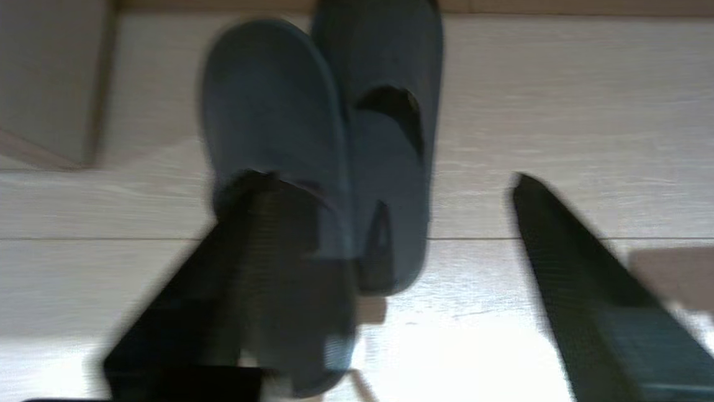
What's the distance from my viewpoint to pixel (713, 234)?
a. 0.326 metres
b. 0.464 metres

a.

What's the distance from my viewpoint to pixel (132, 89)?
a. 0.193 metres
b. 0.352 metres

b.

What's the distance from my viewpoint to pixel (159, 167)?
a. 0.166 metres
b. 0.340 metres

b.

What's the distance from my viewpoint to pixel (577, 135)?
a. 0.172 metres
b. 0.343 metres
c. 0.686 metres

b.

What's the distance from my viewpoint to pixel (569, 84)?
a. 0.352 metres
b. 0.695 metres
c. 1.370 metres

a.

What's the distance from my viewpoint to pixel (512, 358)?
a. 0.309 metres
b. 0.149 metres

a.

